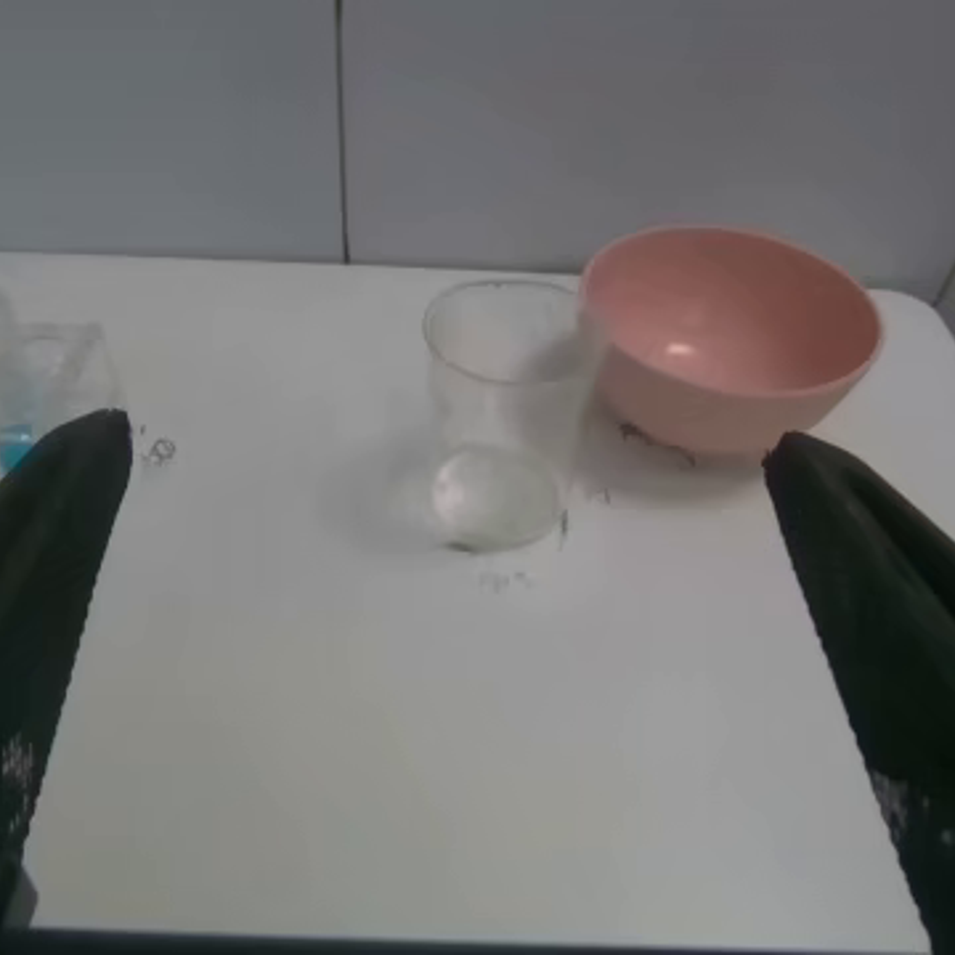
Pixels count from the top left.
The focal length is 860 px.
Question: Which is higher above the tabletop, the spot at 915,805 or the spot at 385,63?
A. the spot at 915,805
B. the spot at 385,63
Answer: A

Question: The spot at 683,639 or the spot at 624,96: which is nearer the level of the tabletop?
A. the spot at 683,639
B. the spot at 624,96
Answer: A

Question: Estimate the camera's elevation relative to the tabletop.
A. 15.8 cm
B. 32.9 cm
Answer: B

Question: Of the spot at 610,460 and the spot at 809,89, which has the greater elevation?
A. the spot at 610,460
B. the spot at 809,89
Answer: B

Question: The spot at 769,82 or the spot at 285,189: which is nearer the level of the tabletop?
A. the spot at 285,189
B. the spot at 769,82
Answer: A

